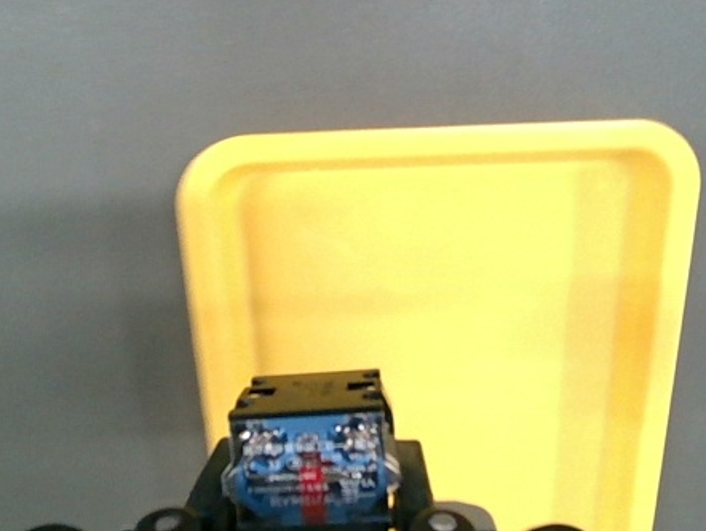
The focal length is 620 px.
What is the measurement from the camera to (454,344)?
14.59 inches

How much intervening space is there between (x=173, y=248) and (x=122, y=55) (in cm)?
10.7

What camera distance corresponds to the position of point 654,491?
0.375 metres

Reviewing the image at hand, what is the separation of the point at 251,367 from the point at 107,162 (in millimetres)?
142

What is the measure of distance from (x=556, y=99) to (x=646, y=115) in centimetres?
5.0

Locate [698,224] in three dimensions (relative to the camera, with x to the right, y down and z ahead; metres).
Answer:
(0.197, -0.023, 0.352)

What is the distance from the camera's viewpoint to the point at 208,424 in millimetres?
358

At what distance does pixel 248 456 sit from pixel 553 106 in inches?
10.69

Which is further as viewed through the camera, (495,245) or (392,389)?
(392,389)

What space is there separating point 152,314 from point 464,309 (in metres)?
0.184

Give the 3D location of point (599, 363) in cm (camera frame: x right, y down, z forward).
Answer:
(15.0, 6.0, 37.6)

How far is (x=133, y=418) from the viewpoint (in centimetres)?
38.8

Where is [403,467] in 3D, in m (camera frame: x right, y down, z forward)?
(0.012, 0.046, 0.142)

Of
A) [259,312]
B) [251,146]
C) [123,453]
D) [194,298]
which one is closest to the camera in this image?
[251,146]

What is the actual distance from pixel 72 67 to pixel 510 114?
23.2cm

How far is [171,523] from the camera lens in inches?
4.62

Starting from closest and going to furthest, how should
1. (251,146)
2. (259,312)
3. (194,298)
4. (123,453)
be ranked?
(251,146)
(194,298)
(259,312)
(123,453)

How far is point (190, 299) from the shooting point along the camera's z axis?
33.1 centimetres

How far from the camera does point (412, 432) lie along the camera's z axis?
39.0 centimetres

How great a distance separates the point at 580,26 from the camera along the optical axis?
1.041 ft

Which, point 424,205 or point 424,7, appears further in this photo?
point 424,205

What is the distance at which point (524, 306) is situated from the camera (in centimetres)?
36.3

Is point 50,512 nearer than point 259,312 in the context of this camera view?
No
